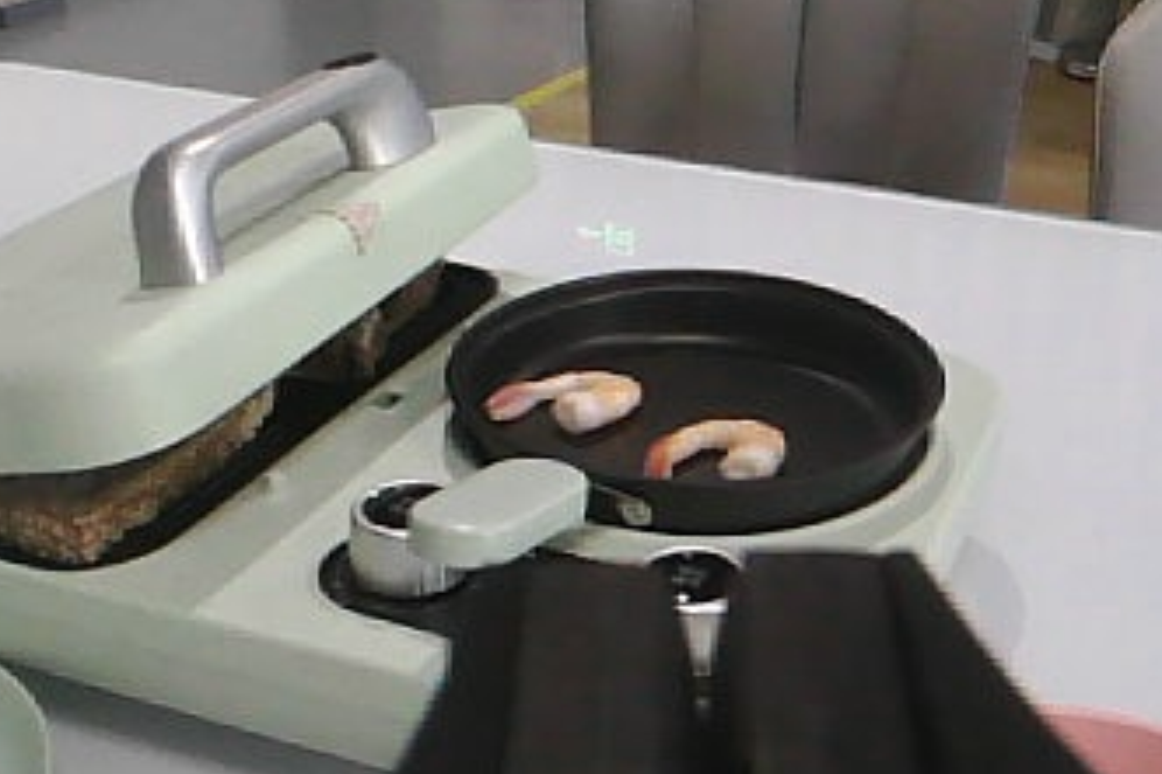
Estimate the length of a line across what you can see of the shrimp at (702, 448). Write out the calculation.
True size ≈ 4.3 cm
Edge pixels: (649, 448), (785, 448)
Apparent size = 785 − 649 = 136 px
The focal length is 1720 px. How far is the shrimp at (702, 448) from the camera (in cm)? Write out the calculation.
Depth = focal length × true size ÷ apparent size = 1720 × 4.3 ÷ 136 = 54.4 cm
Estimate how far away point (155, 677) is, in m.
0.476
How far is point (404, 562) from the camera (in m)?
0.462
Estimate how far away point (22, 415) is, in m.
0.463
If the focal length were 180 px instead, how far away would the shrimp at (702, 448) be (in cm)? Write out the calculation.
Depth = focal length × true size ÷ apparent size = 180 × 4.3 ÷ 136 = 5.7 cm
